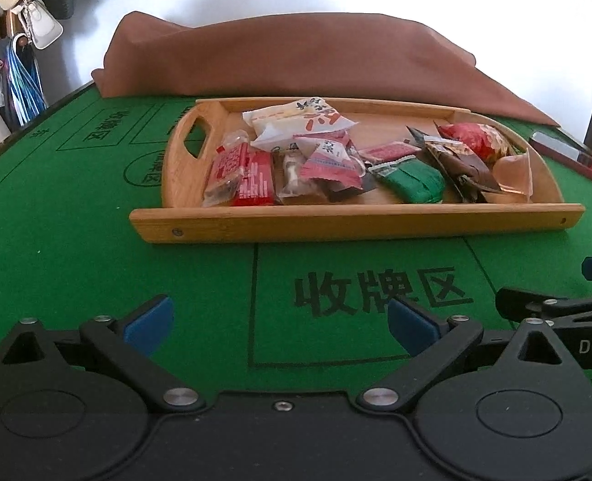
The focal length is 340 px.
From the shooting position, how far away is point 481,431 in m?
0.05

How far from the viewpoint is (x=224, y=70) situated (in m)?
0.48

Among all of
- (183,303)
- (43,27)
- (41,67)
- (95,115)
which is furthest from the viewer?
(41,67)

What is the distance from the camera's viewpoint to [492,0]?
2.469 ft

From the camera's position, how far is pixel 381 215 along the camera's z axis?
21.4 cm

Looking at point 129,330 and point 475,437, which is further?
point 129,330

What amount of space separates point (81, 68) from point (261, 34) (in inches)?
31.56

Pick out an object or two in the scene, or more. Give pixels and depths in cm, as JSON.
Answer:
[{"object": "wooden tray", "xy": [353, 224], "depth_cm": 21.8}, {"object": "white bag", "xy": [298, 122], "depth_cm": 27.9}, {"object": "green table", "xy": [56, 256], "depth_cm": 20.8}, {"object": "brown cloth", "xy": [308, 60], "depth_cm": 48.9}]

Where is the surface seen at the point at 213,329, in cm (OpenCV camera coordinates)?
(-4.4, 4.8, 17.5)

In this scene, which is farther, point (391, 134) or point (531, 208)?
point (391, 134)

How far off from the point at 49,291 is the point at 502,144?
417mm

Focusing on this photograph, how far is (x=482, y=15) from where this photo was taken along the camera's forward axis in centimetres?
79.2

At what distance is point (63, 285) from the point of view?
0.19m

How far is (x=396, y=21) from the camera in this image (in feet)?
1.81

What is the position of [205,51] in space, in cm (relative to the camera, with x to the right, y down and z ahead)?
(-14.0, -29.4, 46.3)

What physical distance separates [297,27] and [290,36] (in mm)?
23

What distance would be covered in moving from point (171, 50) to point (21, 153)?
0.919 ft

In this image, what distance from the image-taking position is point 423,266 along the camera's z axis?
0.22m
